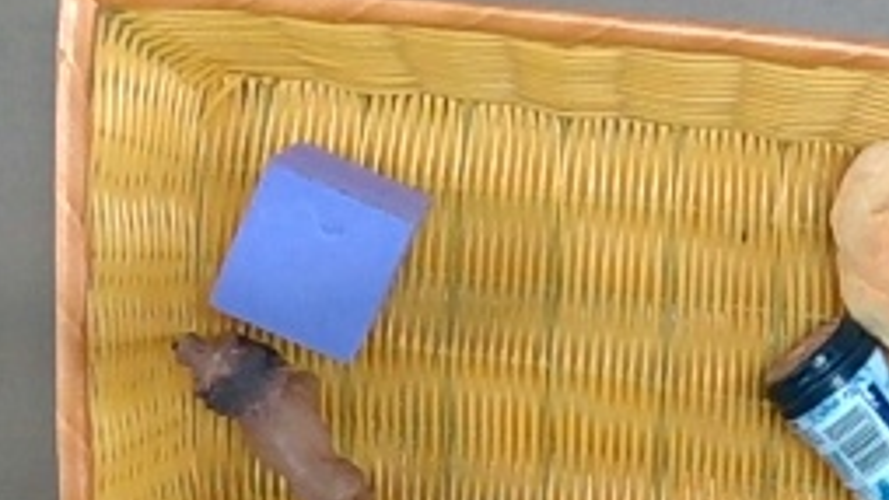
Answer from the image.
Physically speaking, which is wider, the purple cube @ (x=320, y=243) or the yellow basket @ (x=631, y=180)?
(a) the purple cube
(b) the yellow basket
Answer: (b) the yellow basket
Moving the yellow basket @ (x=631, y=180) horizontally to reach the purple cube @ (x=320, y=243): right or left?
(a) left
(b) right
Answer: (a) left
